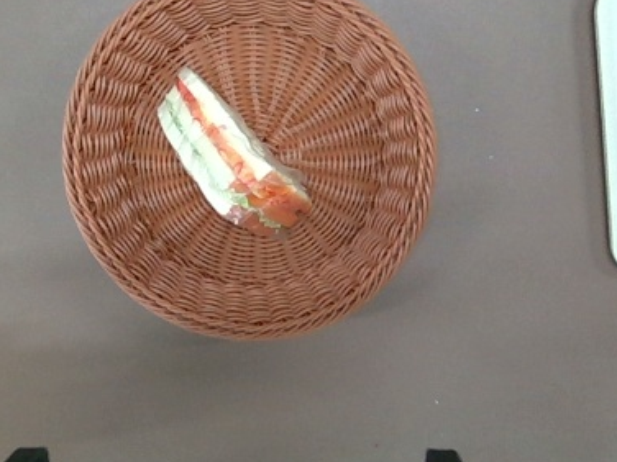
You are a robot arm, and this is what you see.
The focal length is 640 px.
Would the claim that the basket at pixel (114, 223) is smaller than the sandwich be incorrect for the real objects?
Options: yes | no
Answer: yes
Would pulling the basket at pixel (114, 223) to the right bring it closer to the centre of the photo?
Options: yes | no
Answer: yes
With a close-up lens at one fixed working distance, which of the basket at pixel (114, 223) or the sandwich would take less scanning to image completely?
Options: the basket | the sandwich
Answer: the sandwich
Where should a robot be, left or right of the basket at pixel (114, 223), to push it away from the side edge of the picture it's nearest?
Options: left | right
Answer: left
